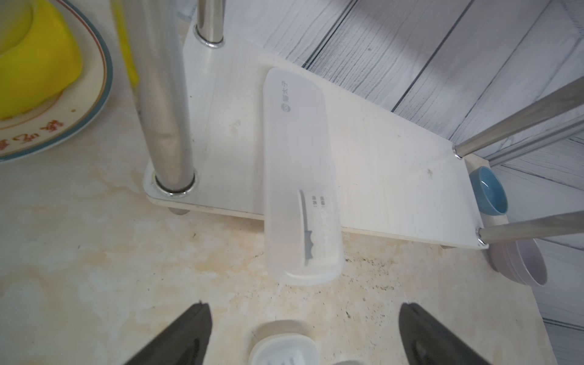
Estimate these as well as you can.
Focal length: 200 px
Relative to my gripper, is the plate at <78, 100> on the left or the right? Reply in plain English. That's left.
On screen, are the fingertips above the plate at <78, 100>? No.
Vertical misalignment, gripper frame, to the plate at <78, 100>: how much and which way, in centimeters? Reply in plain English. Estimate: 7.5 centimetres up.
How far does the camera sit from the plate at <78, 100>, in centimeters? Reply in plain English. Around 18.8 centimetres.
